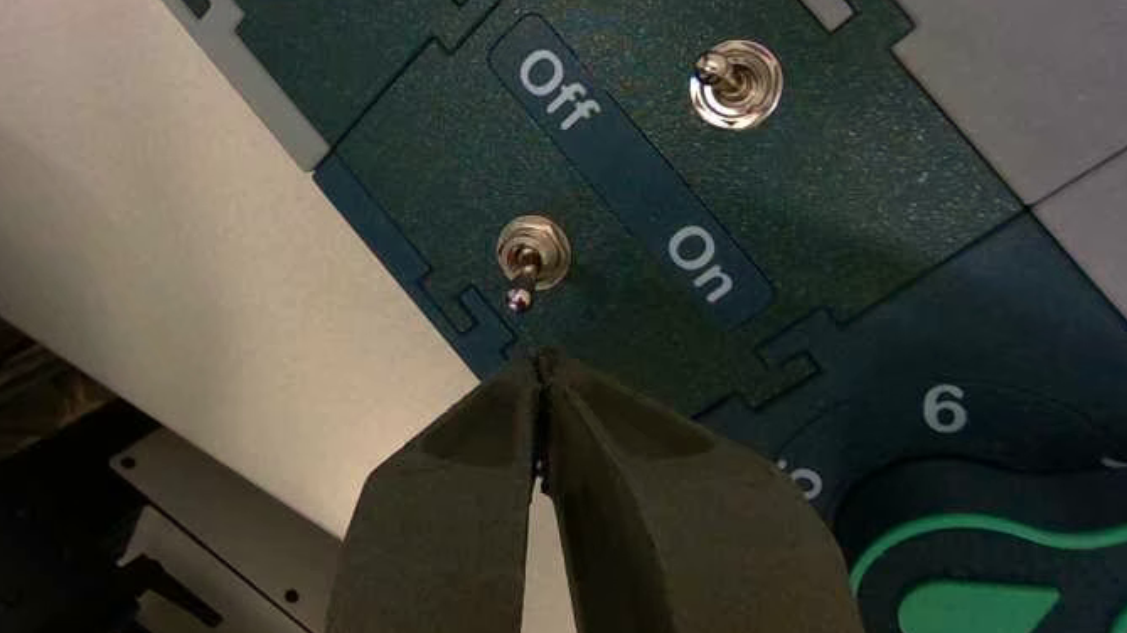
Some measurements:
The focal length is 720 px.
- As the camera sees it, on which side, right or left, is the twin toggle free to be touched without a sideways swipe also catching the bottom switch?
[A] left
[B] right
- B
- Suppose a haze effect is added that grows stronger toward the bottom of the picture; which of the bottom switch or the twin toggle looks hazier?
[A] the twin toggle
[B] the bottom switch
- B
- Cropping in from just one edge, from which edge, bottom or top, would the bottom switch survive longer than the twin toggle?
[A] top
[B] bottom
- A
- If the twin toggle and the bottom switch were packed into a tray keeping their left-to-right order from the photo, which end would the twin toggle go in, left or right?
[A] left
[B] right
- B
